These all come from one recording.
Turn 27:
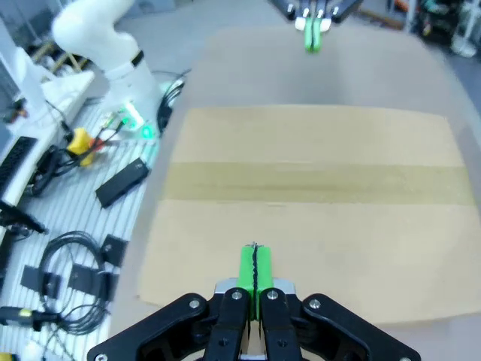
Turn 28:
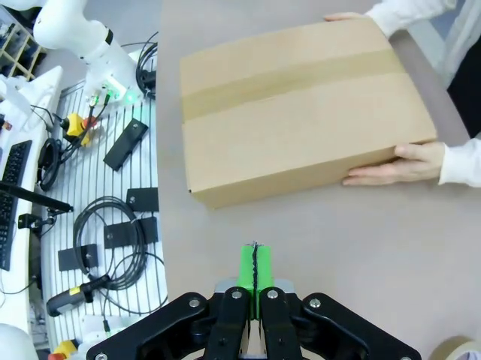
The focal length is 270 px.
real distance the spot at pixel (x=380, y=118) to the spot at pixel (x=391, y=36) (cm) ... 32.8
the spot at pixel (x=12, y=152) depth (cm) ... 72.9
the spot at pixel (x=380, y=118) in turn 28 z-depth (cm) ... 31.5
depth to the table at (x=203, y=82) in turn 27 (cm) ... 54.3
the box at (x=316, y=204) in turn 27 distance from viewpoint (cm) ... 24.6
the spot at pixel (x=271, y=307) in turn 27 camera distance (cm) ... 9.5
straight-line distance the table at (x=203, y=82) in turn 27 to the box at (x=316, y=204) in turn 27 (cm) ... 40.7
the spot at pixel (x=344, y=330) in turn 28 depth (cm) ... 8.1
